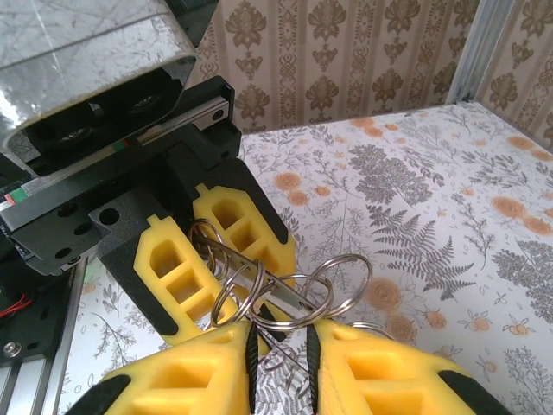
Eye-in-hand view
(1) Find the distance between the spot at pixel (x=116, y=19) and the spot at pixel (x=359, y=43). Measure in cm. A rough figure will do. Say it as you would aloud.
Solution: sixty-five centimetres
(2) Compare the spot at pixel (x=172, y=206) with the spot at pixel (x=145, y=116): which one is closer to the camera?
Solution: the spot at pixel (x=145, y=116)
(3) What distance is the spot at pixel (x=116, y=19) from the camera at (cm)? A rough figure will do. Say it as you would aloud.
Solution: six centimetres
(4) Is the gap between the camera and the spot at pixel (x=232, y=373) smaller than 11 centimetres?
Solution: yes
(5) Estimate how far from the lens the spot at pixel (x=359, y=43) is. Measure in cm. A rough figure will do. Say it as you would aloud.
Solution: sixty-two centimetres
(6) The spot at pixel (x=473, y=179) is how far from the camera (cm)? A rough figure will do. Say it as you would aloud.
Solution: fifty centimetres
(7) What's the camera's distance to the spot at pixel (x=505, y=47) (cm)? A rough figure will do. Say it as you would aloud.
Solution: sixty-four centimetres
